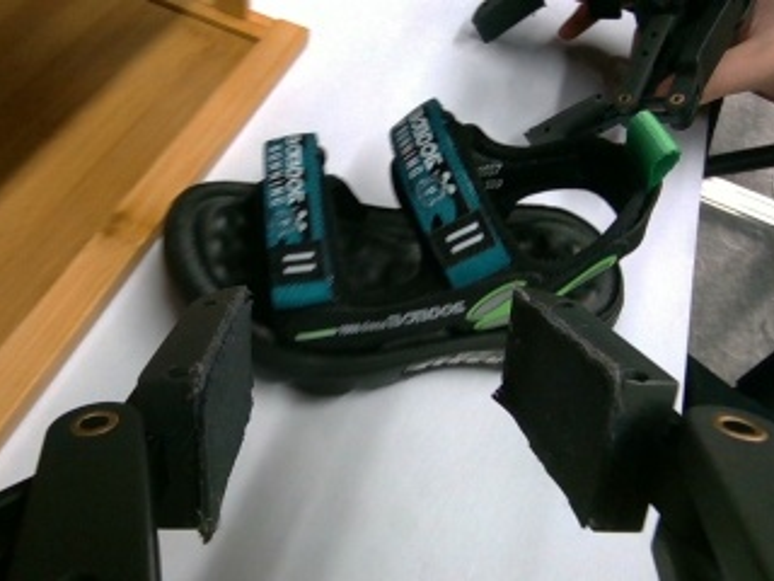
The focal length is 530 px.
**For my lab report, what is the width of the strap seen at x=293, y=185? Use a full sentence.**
Edge to edge, the strap seen at x=293, y=185 spans 2.1 centimeters.

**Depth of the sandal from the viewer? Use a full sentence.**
From the lens, the sandal is about 18.7 centimeters away.

